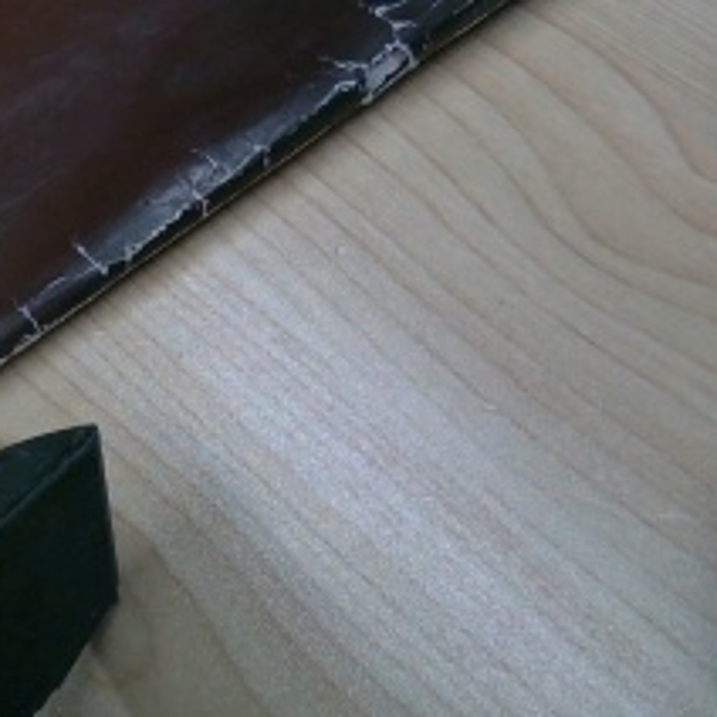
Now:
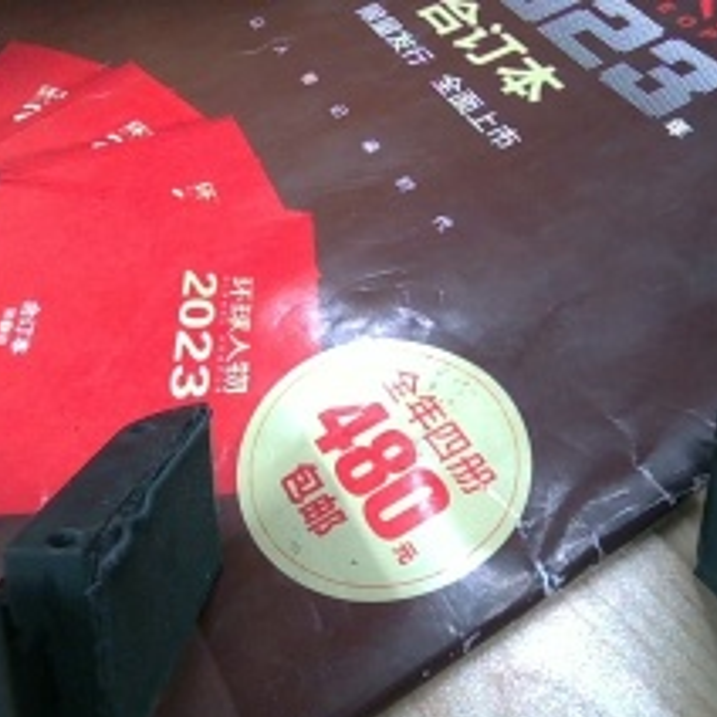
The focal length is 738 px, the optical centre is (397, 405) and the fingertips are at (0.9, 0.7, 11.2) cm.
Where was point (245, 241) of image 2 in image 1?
out of view
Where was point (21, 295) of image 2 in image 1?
out of view
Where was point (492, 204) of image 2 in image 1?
out of view
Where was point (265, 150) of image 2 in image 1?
out of view
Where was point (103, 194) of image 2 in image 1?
out of view
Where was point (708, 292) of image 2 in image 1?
[170, 94]
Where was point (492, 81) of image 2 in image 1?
out of view
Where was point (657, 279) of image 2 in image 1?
[131, 89]
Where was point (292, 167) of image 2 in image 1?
out of view
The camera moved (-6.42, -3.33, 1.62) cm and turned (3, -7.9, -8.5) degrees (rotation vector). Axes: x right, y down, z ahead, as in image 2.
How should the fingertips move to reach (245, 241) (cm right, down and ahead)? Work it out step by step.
Match in image 1: out of view, so can't triangulate
Depth ≈ 13.2 cm
Right of the camera = (x − centre x) × depth / focal length = (245 − 397) × 13.2 / 738 = -2.7 cm
Down from the camera = (y − centre y) × depth / focal length = (241 − 405) × 13.2 / 738 = -2.9 cm
From the fingertips = (right, down, depth) − fingertips = (-2.7, -2.9, 13.2) − (0.9, 0.7, 11.2) = (-3.6, -3.6, 2.0) cm
Between the fingers? no
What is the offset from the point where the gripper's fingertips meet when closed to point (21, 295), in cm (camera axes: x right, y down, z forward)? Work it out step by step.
Match in image 1: out of view, so can't triangulate
Depth ≈ 12.6 cm
Right of the camera = (x − centre x) × depth / focal length = (21 − 397) × 12.6 / 738 = -6.4 cm
Down from the camera = (y − centre y) × depth / focal length = (295 − 405) × 12.6 / 738 = -1.9 cm
From the fingertips = (right, down, depth) − fingertips = (-6.4, -1.9, 12.6) − (0.9, 0.7, 11.2) = (-7.3, -2.6, 1.4) cm
Between the fingers? no
